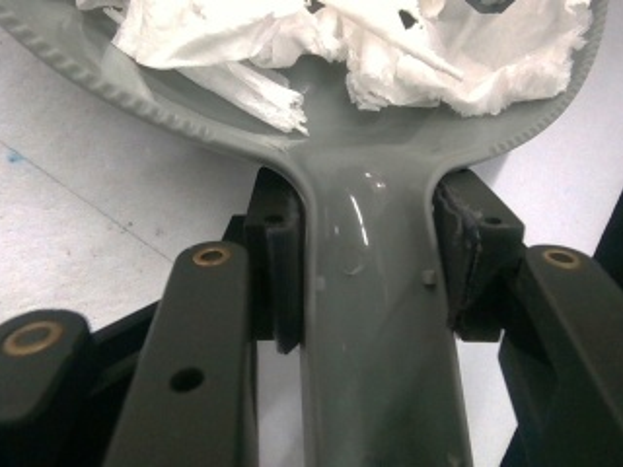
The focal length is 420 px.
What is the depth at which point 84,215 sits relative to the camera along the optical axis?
10.1 centimetres

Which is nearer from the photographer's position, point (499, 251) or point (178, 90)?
point (499, 251)

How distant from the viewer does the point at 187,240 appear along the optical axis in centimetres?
10.5

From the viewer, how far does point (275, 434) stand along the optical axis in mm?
105

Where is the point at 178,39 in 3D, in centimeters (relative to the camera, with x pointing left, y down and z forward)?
(2.8, -4.1, 8.9)

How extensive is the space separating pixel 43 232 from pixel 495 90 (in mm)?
112

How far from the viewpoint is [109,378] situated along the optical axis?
6.4 cm

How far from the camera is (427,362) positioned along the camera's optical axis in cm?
7.4

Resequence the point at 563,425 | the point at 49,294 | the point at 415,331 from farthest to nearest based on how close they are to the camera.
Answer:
the point at 49,294, the point at 415,331, the point at 563,425

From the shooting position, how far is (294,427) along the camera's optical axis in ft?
0.351

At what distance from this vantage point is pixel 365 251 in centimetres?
8.1

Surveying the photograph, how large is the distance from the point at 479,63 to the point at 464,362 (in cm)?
8.4

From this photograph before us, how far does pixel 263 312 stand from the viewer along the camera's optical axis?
81mm

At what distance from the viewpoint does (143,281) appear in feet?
0.333

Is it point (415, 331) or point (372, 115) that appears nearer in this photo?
point (415, 331)

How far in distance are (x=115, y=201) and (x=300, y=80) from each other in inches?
2.12

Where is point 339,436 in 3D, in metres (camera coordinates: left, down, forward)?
(-0.005, 0.034, 0.069)

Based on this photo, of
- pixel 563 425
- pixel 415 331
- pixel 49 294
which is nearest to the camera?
pixel 563 425

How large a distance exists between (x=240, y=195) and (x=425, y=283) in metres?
0.055

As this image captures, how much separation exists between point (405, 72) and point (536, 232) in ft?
0.244

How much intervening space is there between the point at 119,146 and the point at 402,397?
86 mm

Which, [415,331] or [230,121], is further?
[230,121]

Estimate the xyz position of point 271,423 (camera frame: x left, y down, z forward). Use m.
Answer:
(0.010, 0.047, 0.105)
